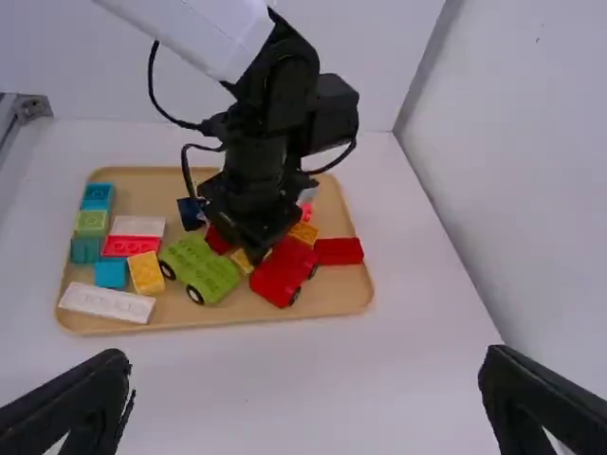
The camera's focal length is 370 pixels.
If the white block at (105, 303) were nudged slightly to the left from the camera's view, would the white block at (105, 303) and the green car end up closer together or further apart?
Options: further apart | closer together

further apart

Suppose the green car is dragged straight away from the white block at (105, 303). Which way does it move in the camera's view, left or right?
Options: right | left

right

